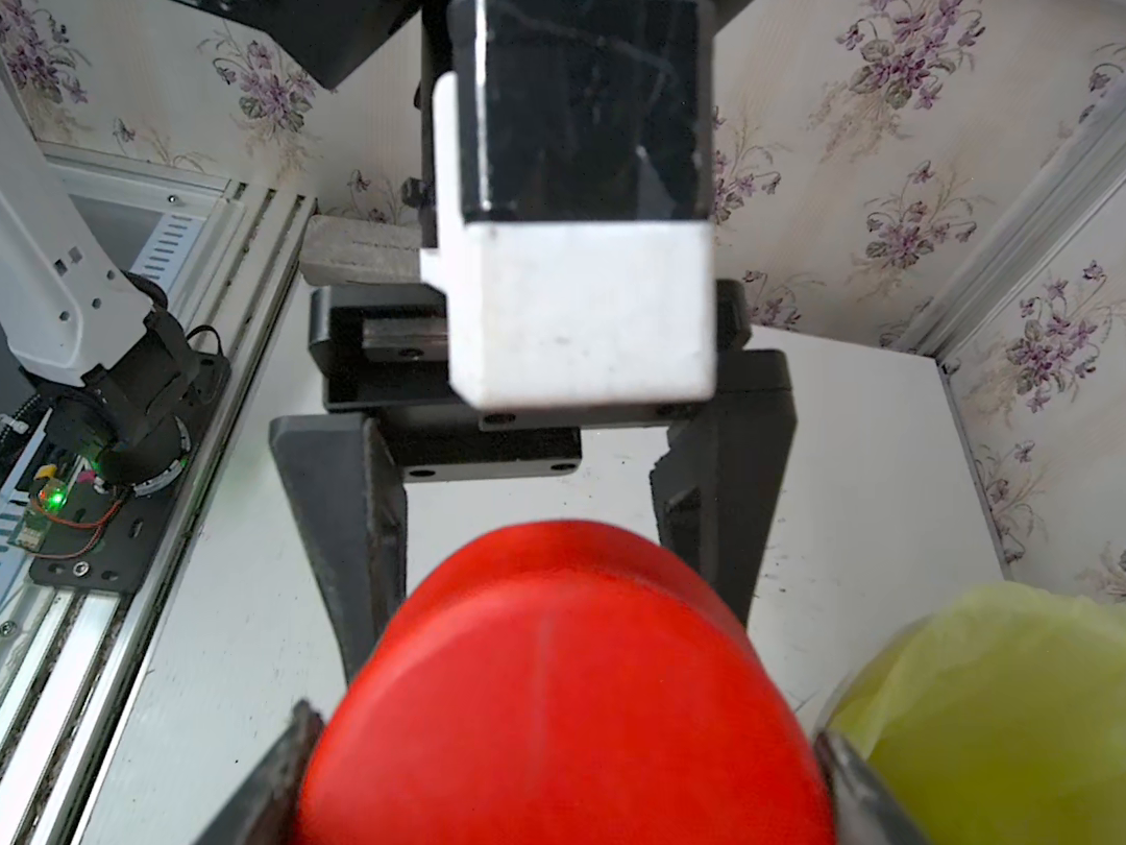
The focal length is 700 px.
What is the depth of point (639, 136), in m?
0.082
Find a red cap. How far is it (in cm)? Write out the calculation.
Position in the image: (561, 827)
Endpoints: (312, 760), (813, 760)
Apparent size = 813 − 312 = 501 px
Real size ≈ 5.4 cm
Depth = focal length × real size / apparent size = 700 × 5.4 / 501 = 7.5 cm
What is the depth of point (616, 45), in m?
0.081
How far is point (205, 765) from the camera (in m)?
0.448
